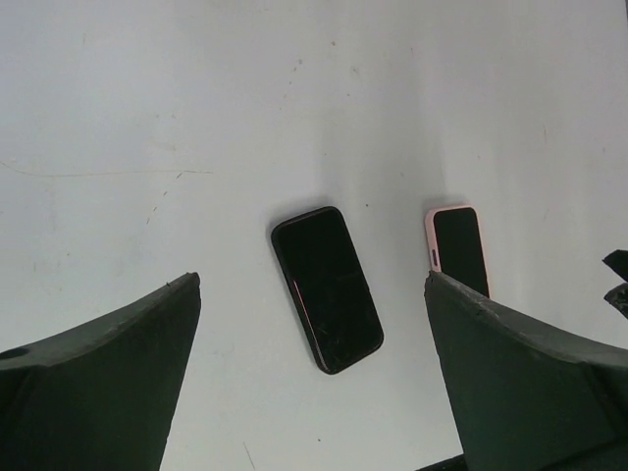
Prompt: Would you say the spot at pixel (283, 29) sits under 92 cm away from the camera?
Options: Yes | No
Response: Yes

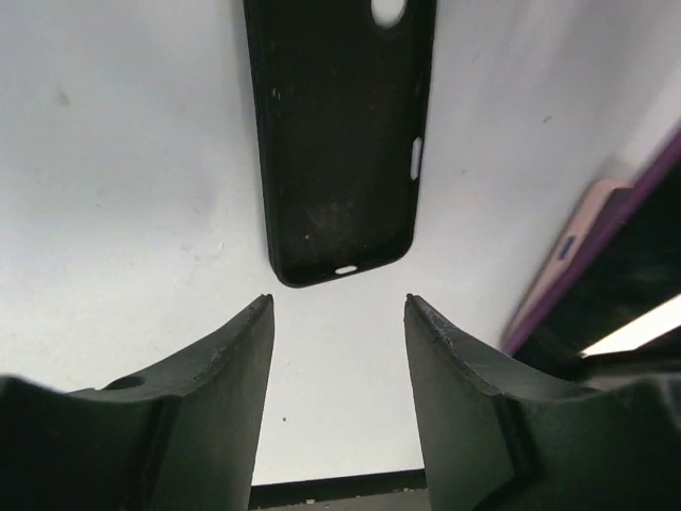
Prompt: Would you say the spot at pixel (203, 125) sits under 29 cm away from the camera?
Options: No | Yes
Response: Yes

